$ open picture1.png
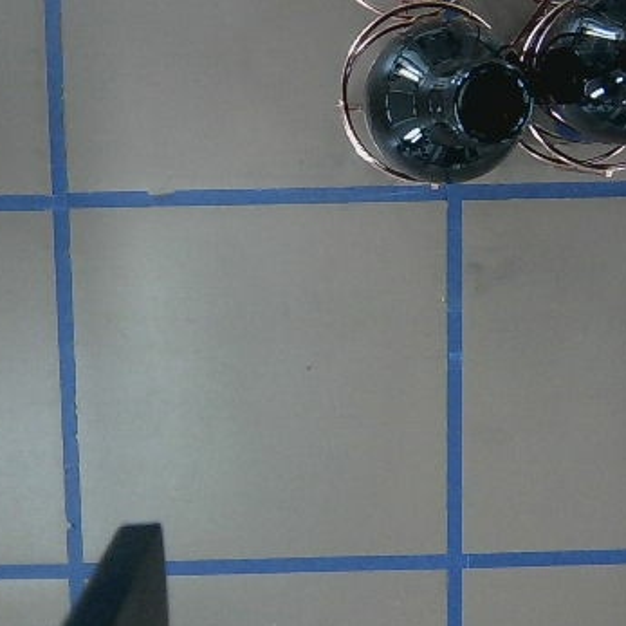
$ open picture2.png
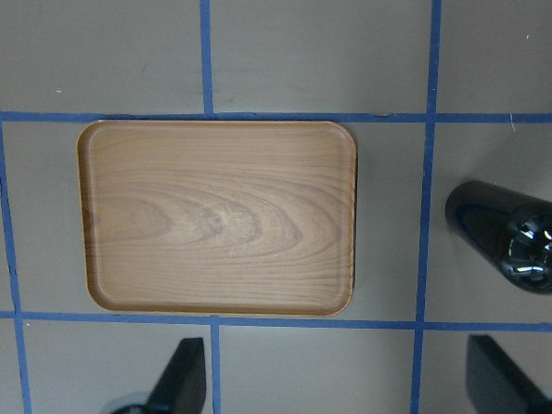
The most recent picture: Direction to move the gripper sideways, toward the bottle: right.
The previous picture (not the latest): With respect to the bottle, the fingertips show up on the left side of the frame.
